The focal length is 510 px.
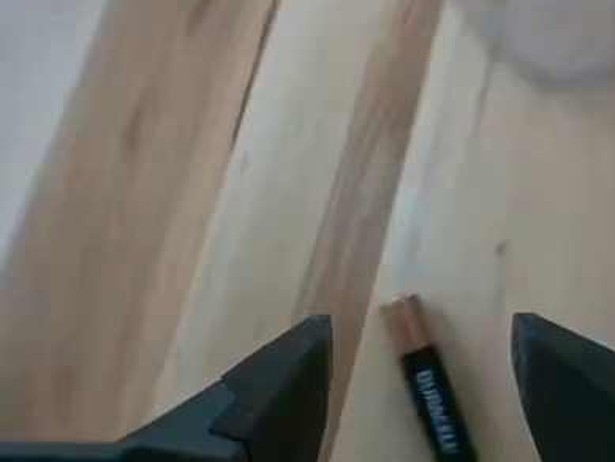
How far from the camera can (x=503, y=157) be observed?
0.456 ft

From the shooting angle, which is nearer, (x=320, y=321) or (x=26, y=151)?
(x=320, y=321)

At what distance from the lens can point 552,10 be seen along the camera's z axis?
0.149 metres

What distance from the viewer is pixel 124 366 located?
13.1cm

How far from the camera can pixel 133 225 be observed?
0.453 feet

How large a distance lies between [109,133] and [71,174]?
1.4 cm

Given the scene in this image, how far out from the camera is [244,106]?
14.4cm

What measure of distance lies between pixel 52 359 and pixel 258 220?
5.9 centimetres

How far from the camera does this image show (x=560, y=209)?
0.135m

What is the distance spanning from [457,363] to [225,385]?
0.076m

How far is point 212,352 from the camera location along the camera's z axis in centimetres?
13.1

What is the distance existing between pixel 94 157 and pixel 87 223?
1.8cm

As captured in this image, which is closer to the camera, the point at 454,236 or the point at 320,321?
the point at 320,321

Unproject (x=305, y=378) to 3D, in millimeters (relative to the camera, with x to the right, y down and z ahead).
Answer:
(0, 23, 80)

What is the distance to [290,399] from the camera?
71 mm

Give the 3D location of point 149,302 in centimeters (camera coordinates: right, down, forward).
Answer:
(-3.9, 1.8, 13.4)

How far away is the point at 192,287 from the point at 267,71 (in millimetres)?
62

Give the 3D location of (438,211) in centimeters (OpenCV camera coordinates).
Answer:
(3.6, -0.5, 13.6)

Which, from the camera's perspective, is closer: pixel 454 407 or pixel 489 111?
pixel 454 407

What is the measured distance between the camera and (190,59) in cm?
14.7

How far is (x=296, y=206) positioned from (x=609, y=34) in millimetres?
109
